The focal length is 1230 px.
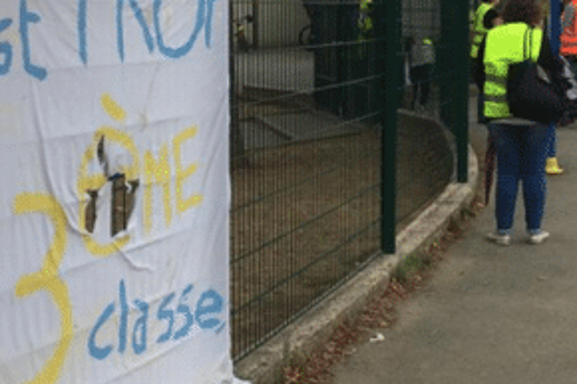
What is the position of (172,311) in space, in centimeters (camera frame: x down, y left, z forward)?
(44, 43, 461)

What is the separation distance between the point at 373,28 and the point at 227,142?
2.27m

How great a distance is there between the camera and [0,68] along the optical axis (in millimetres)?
3465

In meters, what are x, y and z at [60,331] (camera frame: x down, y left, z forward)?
(0.43, 0.71, 3.85)

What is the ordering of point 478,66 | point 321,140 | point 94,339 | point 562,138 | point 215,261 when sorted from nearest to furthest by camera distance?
point 94,339
point 215,261
point 321,140
point 478,66
point 562,138

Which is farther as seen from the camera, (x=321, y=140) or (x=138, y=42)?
(x=321, y=140)

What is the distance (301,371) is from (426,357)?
2.34 ft

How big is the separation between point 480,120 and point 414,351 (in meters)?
3.04

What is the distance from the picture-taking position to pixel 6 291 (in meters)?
3.56

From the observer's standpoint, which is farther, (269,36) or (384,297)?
(384,297)

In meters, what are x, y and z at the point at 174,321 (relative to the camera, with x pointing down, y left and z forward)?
(0.48, 0.43, 4.62)

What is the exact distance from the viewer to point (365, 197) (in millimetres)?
7255

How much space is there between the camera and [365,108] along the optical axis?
22.7ft

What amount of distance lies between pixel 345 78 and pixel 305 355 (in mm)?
1538

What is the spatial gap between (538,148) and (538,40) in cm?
72

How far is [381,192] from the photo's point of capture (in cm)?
744

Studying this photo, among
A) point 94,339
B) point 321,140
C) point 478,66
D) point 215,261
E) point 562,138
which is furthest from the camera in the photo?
point 562,138

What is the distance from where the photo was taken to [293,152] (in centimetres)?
569

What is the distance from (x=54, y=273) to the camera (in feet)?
12.5

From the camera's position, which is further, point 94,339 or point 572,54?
point 572,54

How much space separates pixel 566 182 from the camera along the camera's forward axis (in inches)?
437

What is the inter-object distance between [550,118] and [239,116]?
350 cm

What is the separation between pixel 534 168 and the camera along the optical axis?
8.31 meters
